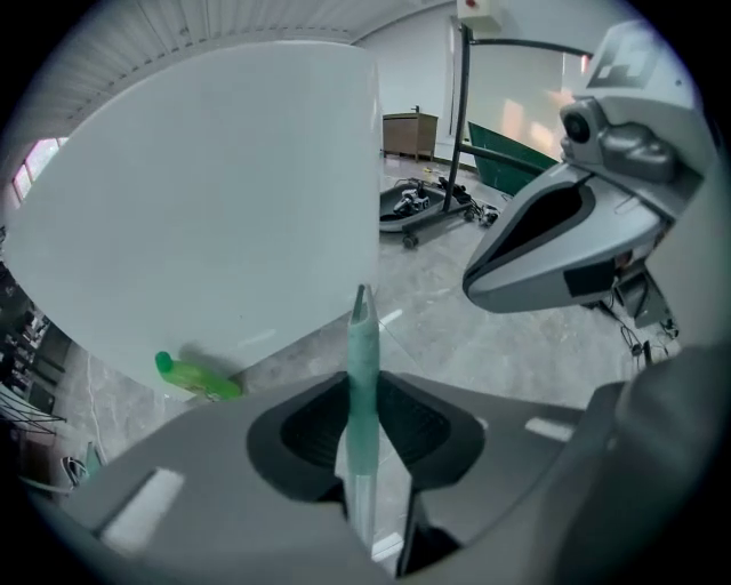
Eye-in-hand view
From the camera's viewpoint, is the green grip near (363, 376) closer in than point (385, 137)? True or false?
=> True
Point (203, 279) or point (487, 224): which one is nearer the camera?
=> Point (203, 279)
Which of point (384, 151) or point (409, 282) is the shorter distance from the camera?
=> Point (409, 282)
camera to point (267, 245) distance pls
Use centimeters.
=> 26.1 cm
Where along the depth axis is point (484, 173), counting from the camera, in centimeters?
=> 159.1 cm
